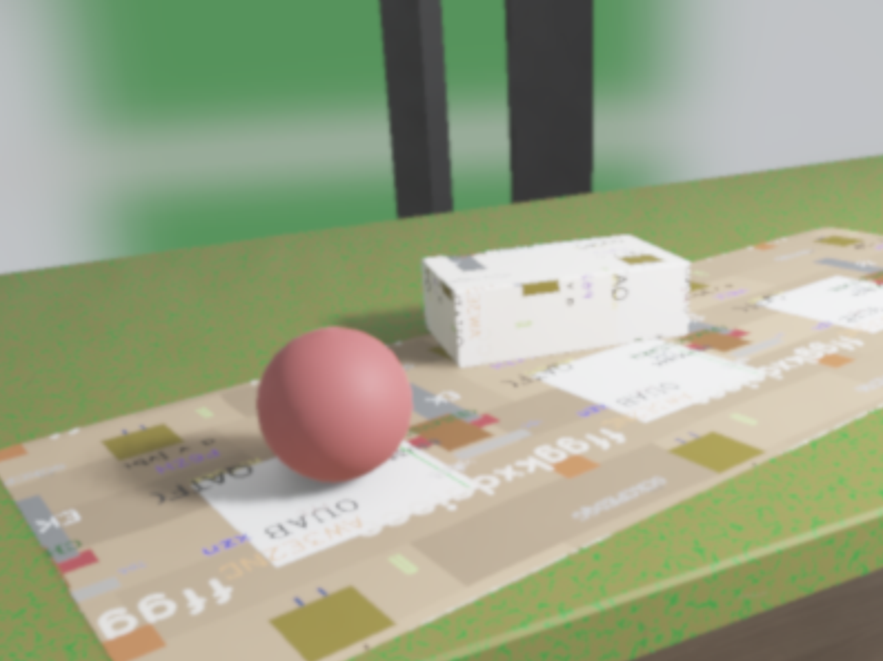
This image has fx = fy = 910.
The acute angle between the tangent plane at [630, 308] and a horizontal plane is 90 deg.
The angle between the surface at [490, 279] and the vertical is 88 deg.
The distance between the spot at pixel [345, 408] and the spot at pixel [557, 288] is 20.2 centimeters.
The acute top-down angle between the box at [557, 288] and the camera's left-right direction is 14 deg.
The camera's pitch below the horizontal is 18 deg.
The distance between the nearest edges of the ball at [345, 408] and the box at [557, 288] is 10.5 centimeters.
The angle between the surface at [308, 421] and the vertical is 11 deg.
